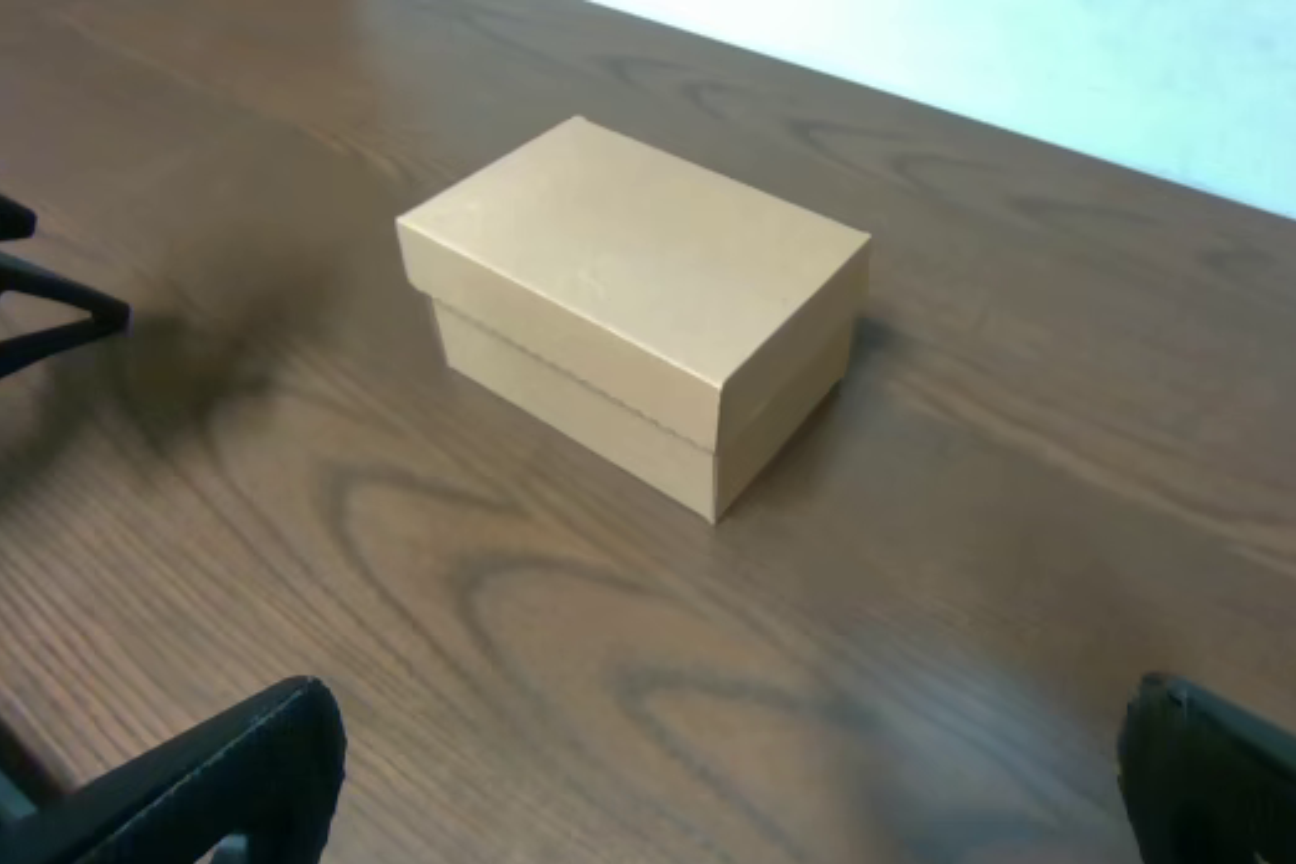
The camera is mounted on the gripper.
**More than 30cm wide: is that true of the tan box at pixel (644, 289)?**
no

